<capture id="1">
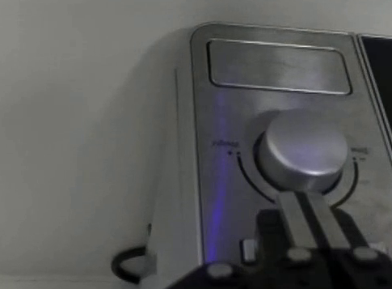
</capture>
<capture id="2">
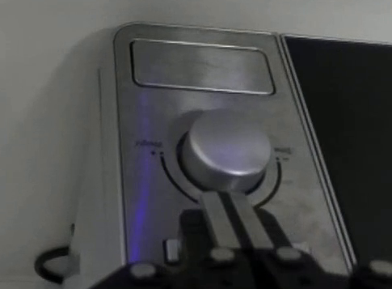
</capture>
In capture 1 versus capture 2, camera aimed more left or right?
Left.

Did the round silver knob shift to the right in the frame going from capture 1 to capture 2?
No.

